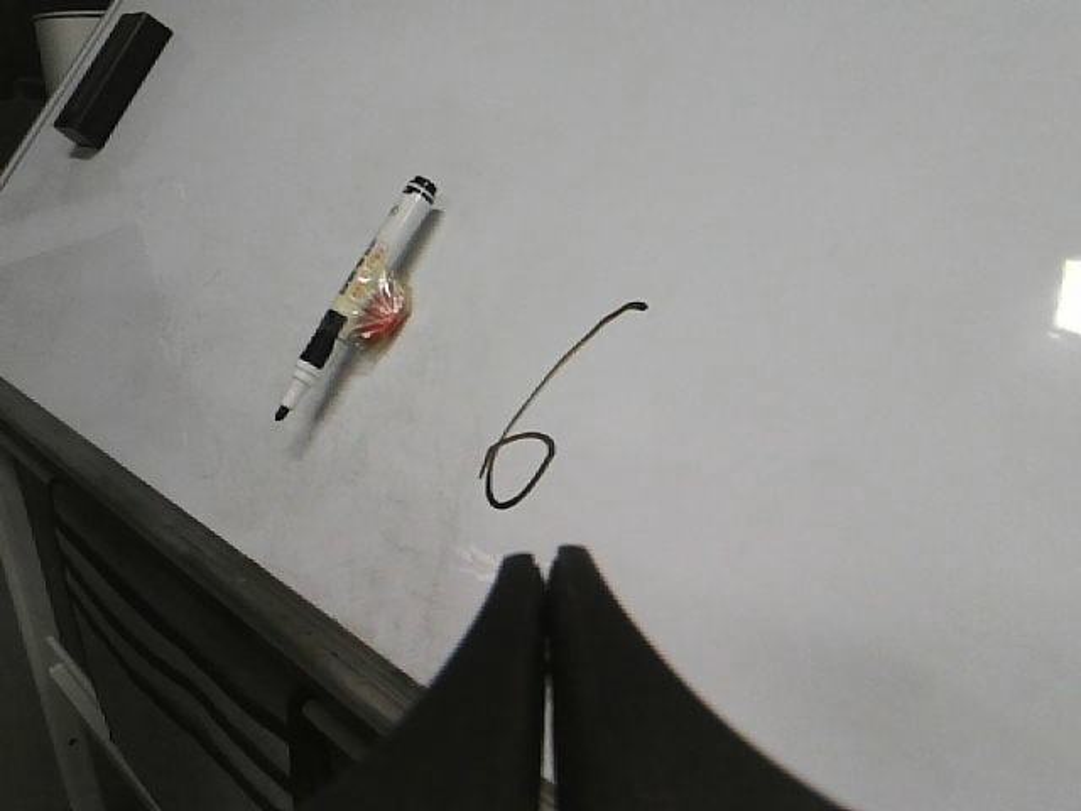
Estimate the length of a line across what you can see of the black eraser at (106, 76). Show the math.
Real size ≈ 4.8 cm
Edges: (90, 66), (134, 94)
Apparent size = √((134 − 90)² + (94 − 66)²) = 52 px
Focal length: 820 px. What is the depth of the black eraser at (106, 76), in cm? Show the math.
Distance = focal length × real size ÷ apparent size = 820 × 4.8 ÷ 52 = 75.7 cm
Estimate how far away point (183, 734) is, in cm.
54.2
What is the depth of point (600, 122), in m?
0.389
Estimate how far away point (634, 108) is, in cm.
38.0
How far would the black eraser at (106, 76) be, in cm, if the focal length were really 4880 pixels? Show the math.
Distance = focal length × real size ÷ apparent size = 4880 × 4.8 ÷ 52 = 450.5 cm
